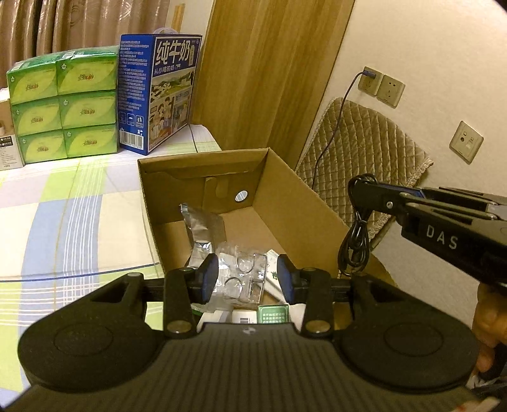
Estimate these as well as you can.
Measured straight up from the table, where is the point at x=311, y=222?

9.6 cm

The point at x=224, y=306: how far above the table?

6.4 cm

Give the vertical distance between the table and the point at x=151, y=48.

25.1 cm

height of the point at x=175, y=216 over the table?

1.6 cm

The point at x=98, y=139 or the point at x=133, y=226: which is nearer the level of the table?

the point at x=133, y=226

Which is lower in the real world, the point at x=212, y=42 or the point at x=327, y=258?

the point at x=327, y=258

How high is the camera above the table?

30.5 cm

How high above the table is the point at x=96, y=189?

0.0 cm

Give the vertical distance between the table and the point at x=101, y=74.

19.9 cm

